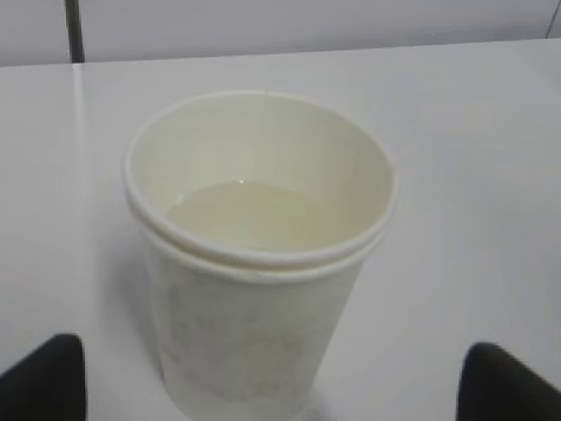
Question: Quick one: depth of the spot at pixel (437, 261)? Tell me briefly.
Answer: Looking through the camera, the spot at pixel (437, 261) is about 0.251 meters away.

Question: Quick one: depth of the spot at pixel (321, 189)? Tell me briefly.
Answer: Looking through the camera, the spot at pixel (321, 189) is about 0.174 meters away.

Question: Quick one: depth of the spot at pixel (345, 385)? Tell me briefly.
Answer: Looking through the camera, the spot at pixel (345, 385) is about 0.195 meters away.

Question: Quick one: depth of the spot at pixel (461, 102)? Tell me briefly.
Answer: Looking through the camera, the spot at pixel (461, 102) is about 0.379 meters away.

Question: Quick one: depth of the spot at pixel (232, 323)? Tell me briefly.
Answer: Looking through the camera, the spot at pixel (232, 323) is about 0.133 meters away.

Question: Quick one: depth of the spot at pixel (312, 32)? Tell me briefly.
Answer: Looking through the camera, the spot at pixel (312, 32) is about 0.422 meters away.

